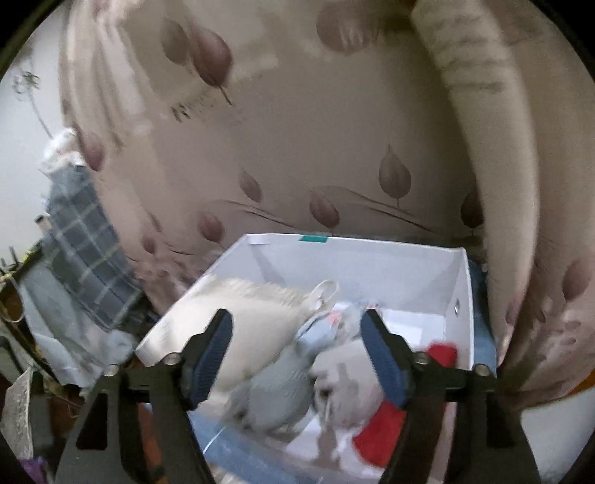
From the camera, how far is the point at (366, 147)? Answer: 29.8 centimeters
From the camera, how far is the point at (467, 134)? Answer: 14.1 centimeters
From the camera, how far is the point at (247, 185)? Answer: 46.5 centimeters
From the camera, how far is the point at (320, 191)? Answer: 40.4 centimeters
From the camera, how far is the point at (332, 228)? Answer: 46.2 centimeters
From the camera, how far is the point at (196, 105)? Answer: 34.9 centimeters
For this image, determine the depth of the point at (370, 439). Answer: 14.1 centimeters
